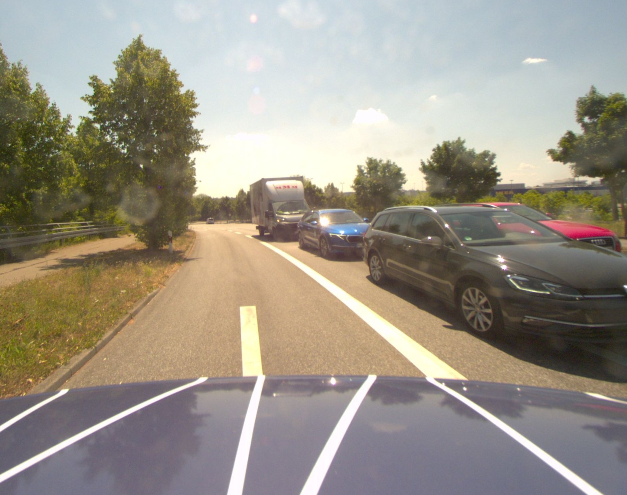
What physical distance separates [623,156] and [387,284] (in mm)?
22468

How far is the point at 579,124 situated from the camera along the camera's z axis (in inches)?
882

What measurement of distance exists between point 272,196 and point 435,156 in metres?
25.3

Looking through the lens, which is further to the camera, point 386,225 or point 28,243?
point 28,243

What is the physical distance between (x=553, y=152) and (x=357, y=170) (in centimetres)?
2499

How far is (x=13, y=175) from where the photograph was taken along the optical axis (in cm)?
943

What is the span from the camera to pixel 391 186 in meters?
43.0

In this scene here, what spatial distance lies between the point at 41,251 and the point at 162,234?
5.06 m

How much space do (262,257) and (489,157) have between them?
32.0 meters

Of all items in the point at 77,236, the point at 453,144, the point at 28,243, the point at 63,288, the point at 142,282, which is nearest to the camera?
the point at 63,288

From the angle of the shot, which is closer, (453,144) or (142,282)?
(142,282)

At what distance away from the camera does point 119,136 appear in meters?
11.2

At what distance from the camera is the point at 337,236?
9.60 metres

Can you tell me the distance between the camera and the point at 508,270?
3.92m

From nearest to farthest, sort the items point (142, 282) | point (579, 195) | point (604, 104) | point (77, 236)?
point (142, 282), point (77, 236), point (604, 104), point (579, 195)

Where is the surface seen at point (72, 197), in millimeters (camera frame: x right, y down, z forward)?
(-15192, -3081, 18317)

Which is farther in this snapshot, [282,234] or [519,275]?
[282,234]

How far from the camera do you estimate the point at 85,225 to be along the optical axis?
18.2m

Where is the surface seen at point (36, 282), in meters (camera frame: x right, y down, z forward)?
(-6.72, 0.87, 7.09)

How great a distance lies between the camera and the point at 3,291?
20.2 feet

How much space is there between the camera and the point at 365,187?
147 feet

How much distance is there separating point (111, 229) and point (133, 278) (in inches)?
700

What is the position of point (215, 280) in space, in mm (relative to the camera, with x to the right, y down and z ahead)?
(-2401, 806, 7757)
